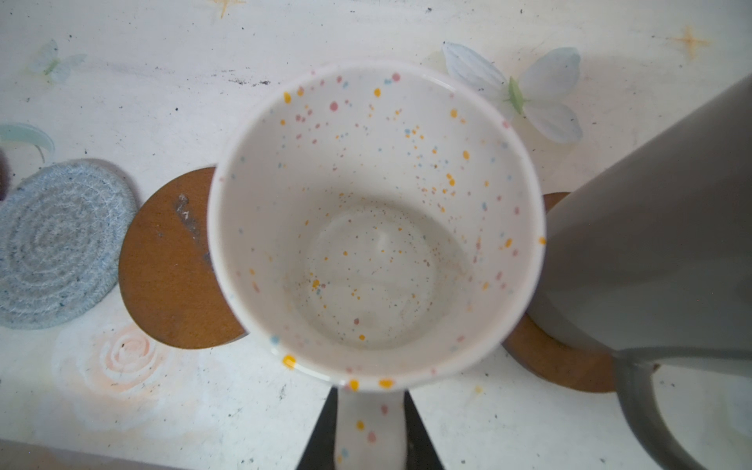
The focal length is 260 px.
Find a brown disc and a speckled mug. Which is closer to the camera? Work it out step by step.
Brown disc: at (173, 299), depth ~ 16.0 cm
Speckled mug: at (358, 150), depth ~ 10.7 cm
Depths: 10.7 < 16.0
Answer: speckled mug
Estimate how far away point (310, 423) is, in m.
0.152
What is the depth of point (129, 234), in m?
0.169
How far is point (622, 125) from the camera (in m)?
0.191
